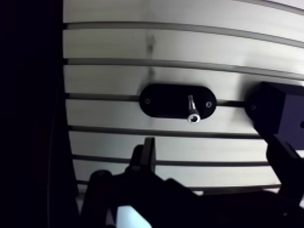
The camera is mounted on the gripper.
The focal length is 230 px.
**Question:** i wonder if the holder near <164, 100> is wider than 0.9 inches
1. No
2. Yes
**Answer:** 2

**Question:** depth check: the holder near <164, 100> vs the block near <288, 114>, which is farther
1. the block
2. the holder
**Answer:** 2

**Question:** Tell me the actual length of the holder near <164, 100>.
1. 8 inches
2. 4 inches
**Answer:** 2

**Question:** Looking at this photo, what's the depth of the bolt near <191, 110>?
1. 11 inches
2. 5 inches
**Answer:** 1

